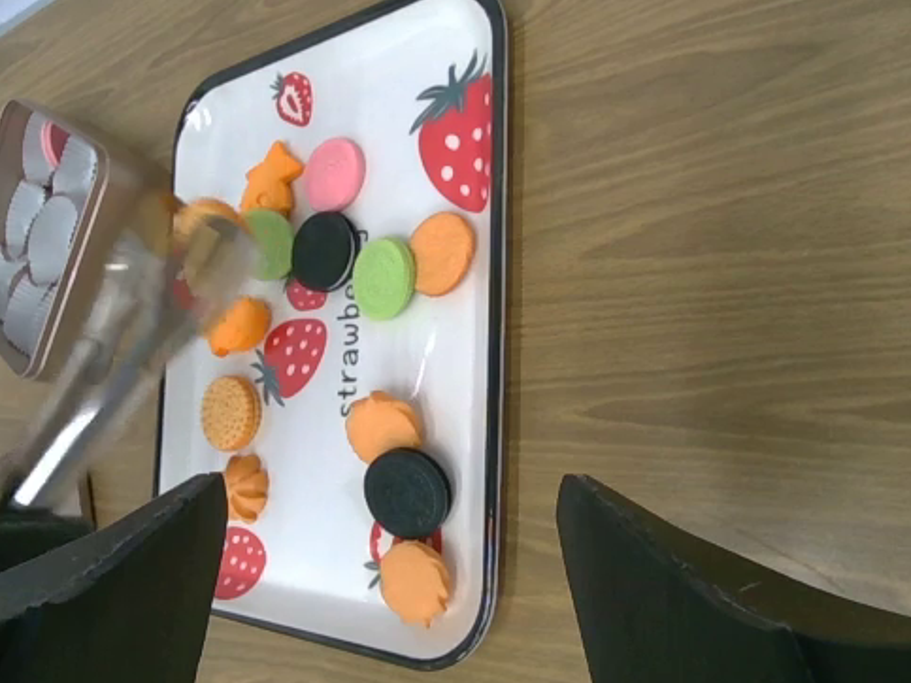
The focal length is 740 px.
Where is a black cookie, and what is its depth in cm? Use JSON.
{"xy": [408, 491], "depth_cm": 36.3}
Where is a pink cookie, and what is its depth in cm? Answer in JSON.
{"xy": [332, 180], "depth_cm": 43.3}
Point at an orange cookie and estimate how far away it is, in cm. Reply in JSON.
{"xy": [231, 412], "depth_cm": 46.2}
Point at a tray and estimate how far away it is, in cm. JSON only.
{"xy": [370, 63], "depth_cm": 42.9}
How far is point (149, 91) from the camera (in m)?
0.577
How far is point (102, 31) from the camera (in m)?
0.634
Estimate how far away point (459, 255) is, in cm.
36.9
